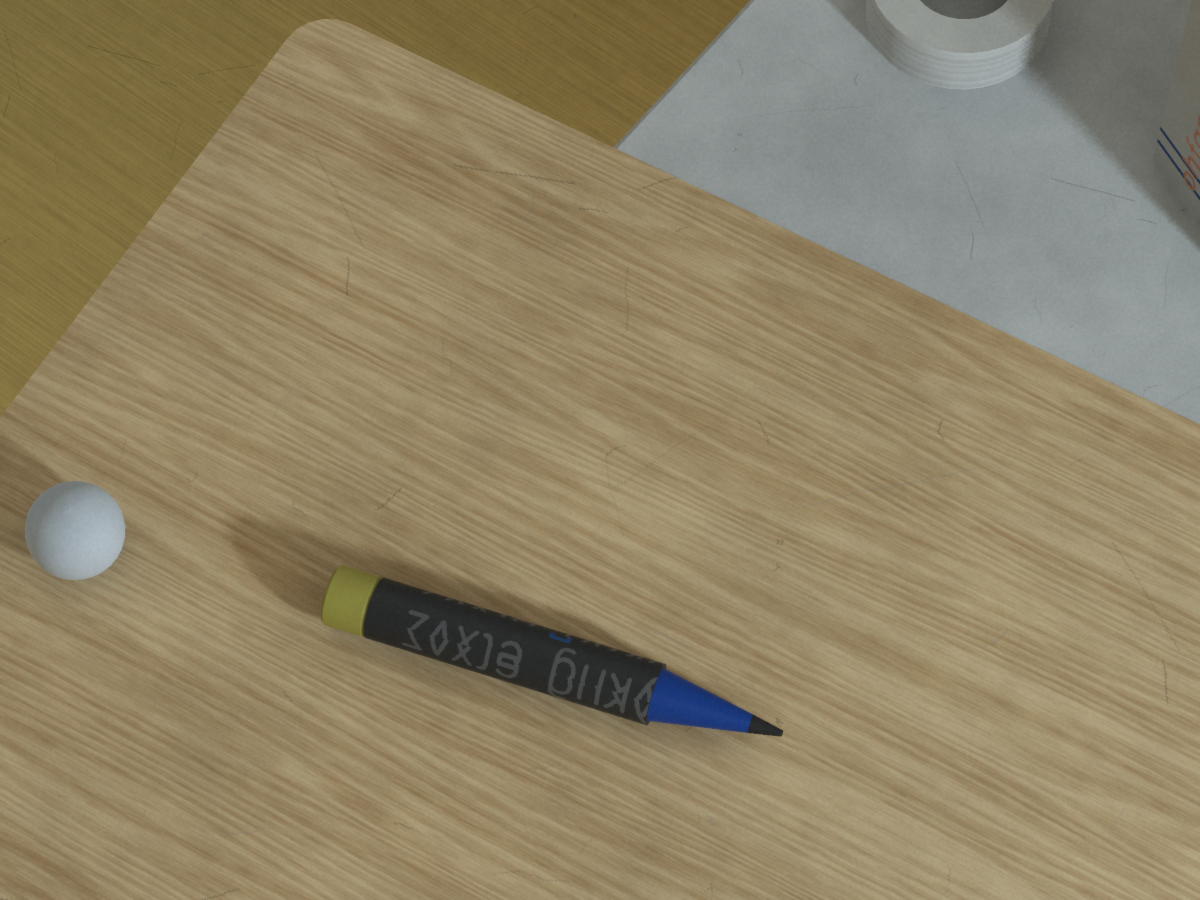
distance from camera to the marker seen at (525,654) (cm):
88
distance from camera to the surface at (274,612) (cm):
90
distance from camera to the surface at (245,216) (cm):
97
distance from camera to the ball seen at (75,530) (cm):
89
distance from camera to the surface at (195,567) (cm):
91
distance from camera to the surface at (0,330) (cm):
197
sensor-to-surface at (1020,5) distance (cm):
98
